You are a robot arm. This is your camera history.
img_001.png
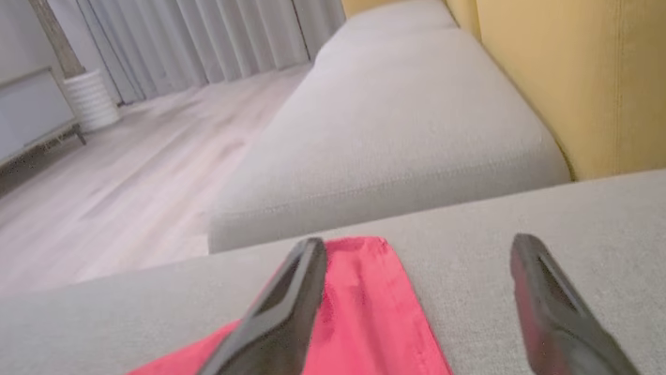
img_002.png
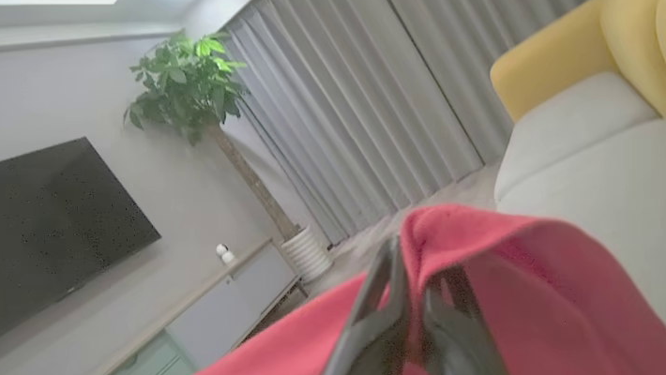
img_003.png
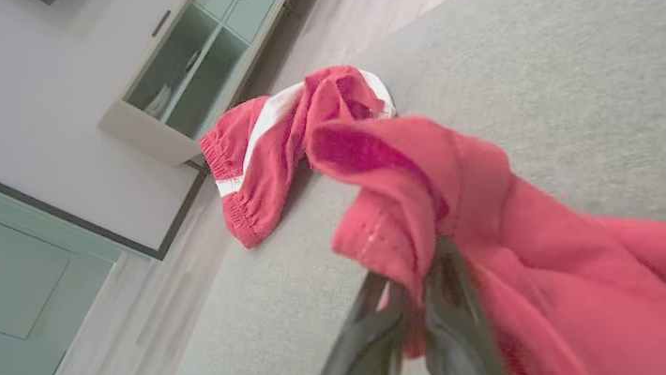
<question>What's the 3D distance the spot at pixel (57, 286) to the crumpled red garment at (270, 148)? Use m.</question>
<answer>2.85 meters</answer>
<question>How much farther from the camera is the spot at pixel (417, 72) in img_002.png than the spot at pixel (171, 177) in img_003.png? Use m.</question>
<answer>1.27 meters</answer>
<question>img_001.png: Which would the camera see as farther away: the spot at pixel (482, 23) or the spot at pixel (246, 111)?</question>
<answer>the spot at pixel (246, 111)</answer>
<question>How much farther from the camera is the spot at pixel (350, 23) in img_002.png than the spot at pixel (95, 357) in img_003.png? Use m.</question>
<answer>1.38 meters</answer>
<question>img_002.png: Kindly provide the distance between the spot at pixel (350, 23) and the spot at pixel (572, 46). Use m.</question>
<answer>1.88 meters</answer>
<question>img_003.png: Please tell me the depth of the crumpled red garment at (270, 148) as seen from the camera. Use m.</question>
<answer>0.43 meters</answer>
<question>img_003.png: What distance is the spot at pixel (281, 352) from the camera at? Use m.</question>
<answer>0.33 meters</answer>
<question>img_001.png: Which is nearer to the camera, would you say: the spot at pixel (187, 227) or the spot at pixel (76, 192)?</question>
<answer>the spot at pixel (187, 227)</answer>
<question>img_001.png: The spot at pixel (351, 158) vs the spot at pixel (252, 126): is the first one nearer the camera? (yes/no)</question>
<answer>yes</answer>
